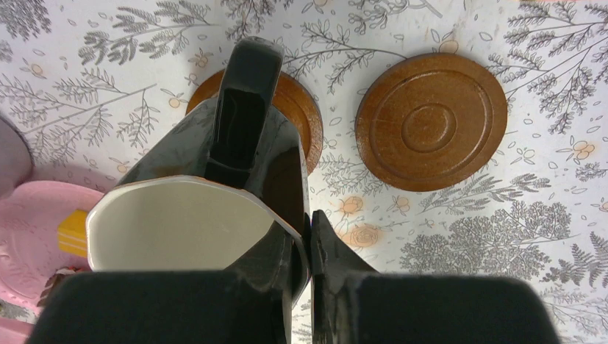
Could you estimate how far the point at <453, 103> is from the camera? 9.0 inches, roughly.
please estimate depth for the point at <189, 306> Maybe 1.2 inches.
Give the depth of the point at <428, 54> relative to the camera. That's 8.6 inches.
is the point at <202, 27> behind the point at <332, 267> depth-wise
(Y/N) Y
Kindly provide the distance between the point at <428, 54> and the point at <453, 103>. 1.6 inches or so.
